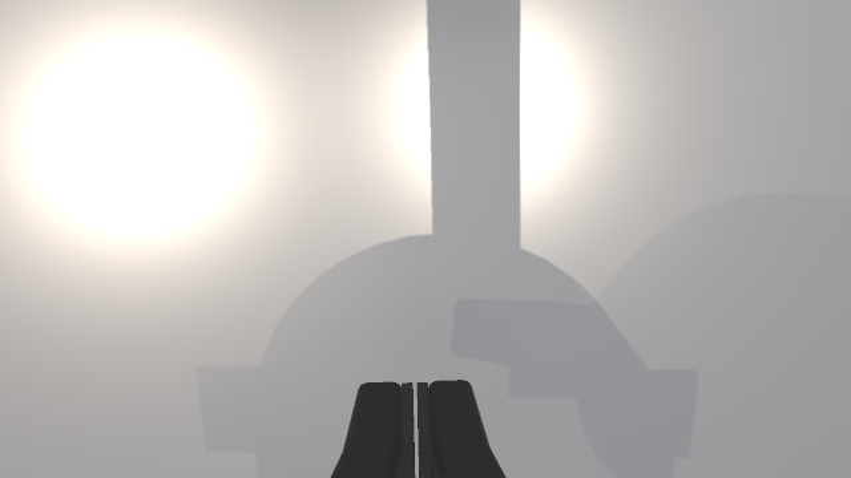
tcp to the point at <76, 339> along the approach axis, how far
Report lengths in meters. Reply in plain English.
0.044m in the pointing direction.
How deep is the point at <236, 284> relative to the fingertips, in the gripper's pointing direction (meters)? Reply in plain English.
Close to 0.043m.
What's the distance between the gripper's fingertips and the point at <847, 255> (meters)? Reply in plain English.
0.109m from the fingertips.
